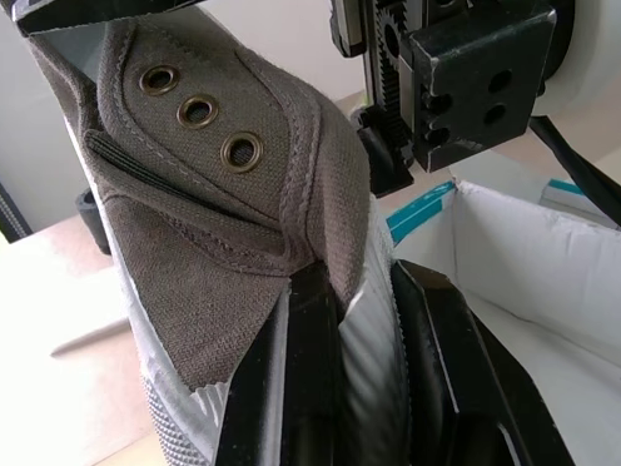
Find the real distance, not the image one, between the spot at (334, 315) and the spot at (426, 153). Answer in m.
~0.050 meters.

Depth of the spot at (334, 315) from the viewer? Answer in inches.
~2.9 inches.

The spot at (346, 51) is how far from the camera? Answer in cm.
~13.0 centimeters.

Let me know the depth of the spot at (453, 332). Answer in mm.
~68 millimeters.

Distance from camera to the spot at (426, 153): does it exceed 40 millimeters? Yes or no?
Yes.

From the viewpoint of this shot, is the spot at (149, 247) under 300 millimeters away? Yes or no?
Yes.

